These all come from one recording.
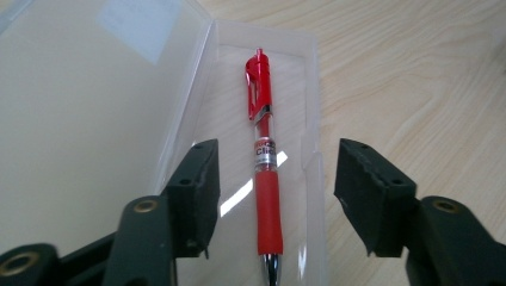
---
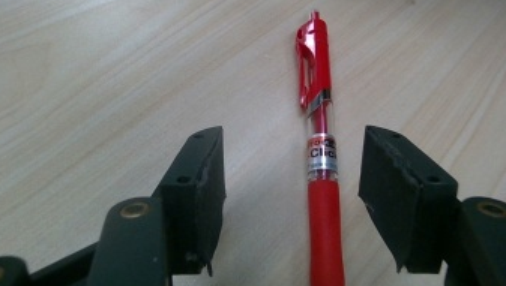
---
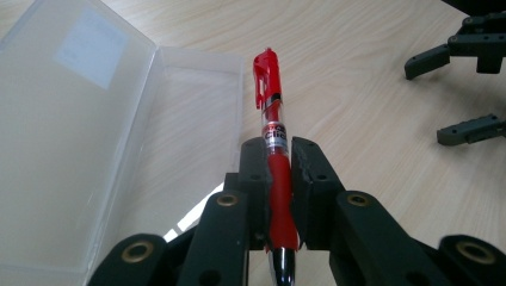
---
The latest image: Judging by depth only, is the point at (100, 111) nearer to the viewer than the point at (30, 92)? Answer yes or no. No
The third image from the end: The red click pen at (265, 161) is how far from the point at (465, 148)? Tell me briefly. About 13.6 centimeters, straight-line.
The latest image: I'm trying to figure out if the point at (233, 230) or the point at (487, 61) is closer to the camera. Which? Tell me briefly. It looks like the point at (233, 230) is nearer.
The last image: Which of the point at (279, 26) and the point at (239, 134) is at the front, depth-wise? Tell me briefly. That would be the point at (239, 134).
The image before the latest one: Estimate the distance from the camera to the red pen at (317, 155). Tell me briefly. Roughly 13.1 centimeters.
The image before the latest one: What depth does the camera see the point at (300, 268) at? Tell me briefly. The point at (300, 268) sits about 11.9 centimeters away.
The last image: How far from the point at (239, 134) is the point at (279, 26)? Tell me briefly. It comes to 15.5 centimeters.
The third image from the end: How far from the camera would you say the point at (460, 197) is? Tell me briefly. That's 14.9 centimeters.
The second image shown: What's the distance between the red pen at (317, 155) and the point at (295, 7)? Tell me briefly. 9.5 centimeters or so.
